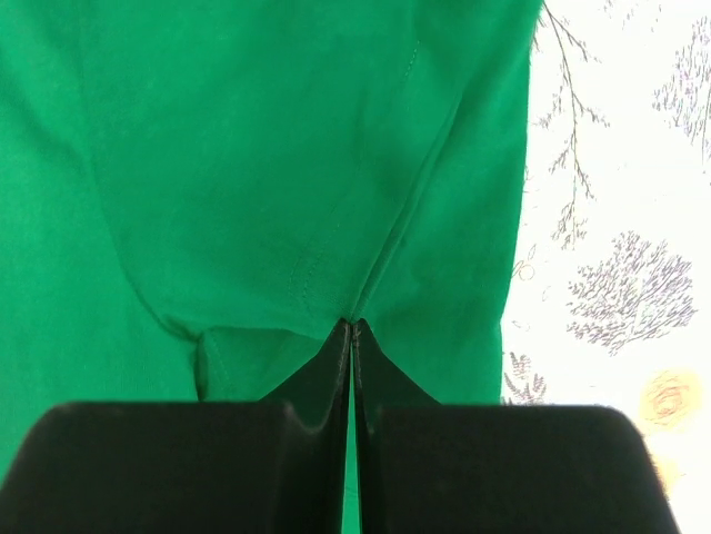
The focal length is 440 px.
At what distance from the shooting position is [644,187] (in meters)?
0.192

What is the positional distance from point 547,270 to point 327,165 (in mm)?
110

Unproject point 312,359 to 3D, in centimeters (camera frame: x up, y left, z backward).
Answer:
(-2.1, 1.0, -10.5)

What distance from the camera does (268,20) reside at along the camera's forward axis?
165 mm

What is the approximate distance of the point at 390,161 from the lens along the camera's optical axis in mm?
174

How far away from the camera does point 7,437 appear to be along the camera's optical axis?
197mm

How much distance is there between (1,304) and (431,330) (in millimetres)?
186

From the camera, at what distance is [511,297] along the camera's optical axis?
0.657 feet

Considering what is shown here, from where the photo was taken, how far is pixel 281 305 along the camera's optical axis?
0.178m

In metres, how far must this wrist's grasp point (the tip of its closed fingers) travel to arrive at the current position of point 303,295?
0.037

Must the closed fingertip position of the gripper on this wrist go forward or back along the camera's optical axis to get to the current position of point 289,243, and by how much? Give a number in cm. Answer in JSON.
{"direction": "forward", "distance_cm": 3.0}

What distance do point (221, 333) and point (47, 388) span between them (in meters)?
0.084

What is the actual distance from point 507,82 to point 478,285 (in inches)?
3.25

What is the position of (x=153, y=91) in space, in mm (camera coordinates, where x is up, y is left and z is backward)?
(70, 79, -169)

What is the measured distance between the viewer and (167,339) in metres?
0.188

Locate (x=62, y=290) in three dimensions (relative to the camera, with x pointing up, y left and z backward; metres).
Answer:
(-0.008, 0.126, -0.185)

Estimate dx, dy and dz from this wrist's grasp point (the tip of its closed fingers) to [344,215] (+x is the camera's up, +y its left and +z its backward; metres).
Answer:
(0.042, 0.003, -0.028)

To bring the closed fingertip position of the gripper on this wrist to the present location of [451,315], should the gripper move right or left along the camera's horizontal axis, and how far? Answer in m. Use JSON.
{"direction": "right", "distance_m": 0.043}

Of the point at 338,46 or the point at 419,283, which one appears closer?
the point at 338,46

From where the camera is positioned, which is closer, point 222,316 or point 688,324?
point 222,316

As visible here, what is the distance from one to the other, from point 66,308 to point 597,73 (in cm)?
24.8

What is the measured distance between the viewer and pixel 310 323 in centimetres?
18.0

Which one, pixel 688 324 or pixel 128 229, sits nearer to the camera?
pixel 128 229

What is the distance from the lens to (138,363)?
188 mm

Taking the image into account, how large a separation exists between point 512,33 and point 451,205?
70 mm
